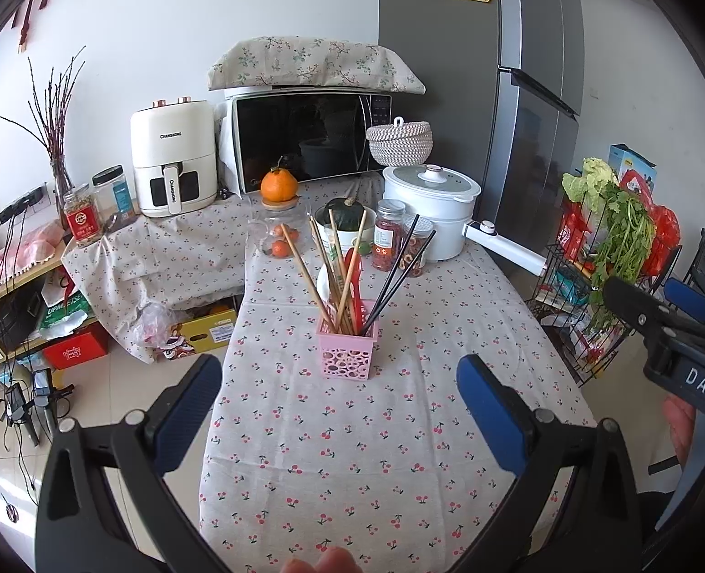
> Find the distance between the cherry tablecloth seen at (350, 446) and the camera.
approximately 31.3 cm
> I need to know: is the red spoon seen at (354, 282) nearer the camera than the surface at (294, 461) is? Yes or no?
no
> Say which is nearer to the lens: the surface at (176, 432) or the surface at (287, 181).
the surface at (176, 432)
